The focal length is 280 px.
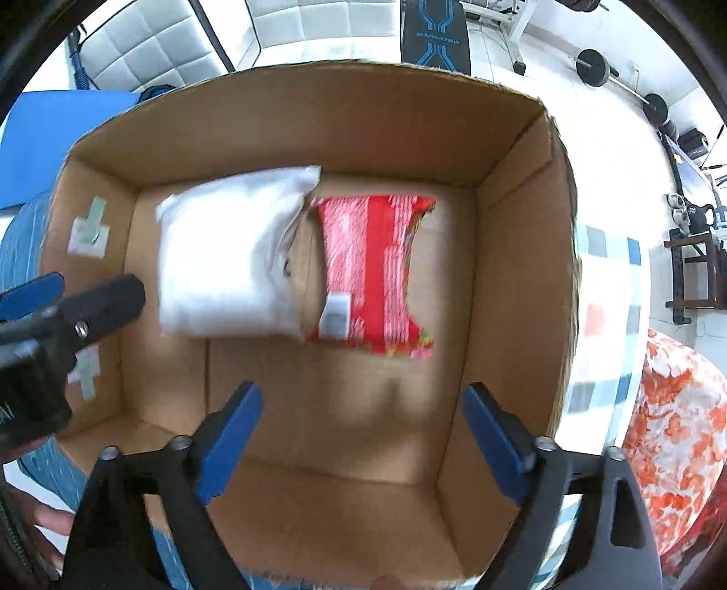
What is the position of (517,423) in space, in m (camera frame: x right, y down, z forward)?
(0.050, 0.038, 0.078)

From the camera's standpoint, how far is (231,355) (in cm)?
18.6

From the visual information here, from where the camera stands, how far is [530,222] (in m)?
0.12

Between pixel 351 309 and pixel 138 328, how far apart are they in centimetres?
19.4

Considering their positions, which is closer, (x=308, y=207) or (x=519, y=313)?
(x=519, y=313)

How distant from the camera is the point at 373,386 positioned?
0.18m

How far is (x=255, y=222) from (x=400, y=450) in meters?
0.18

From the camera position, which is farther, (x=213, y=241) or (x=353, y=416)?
(x=353, y=416)

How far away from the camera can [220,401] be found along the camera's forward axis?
0.617ft

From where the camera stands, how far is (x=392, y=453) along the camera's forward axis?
184 millimetres

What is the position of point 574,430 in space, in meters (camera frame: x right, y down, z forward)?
(0.178, 0.105, 0.175)

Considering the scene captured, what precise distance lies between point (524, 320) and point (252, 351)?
171mm

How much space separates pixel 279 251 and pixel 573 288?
15.4cm

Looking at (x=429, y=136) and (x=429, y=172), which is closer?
(x=429, y=136)

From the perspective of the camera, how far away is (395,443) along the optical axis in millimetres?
185

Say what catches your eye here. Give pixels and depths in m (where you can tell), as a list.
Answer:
- red packet (372, 272): 0.161 m
- box (517, 254): 0.131 m
- white bag (227, 259): 0.128 m
- orange floral fabric (676, 431)

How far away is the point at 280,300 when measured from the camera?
160 millimetres

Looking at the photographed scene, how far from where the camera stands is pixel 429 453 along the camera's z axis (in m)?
0.18
